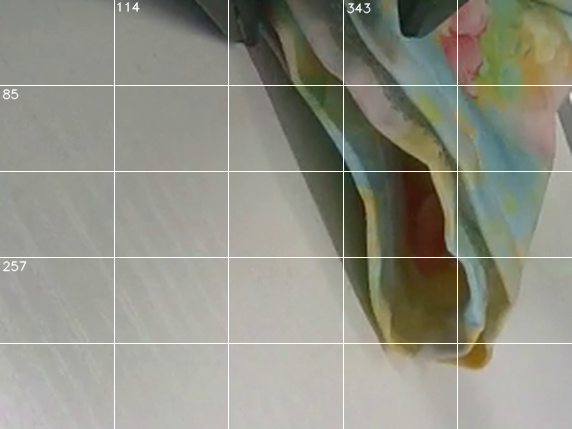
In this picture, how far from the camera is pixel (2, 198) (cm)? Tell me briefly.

The z-distance from the camera to pixel (2, 198) is 9.1 centimeters.

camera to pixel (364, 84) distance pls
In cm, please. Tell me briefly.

The distance between the lens and pixel (364, 84) is 13.6 centimeters.

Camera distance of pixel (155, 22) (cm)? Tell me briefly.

The z-distance from the camera to pixel (155, 22) is 11.9 centimeters.

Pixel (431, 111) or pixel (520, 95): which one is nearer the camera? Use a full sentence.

Of the two, pixel (431, 111) and pixel (520, 95), the one nearest the camera is pixel (431, 111).

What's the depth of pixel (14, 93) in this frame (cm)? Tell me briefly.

Measured from the camera, pixel (14, 93) is 9.4 centimeters away.

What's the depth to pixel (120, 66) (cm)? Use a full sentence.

The distance from the camera to pixel (120, 66) comes out to 11.0 centimeters.

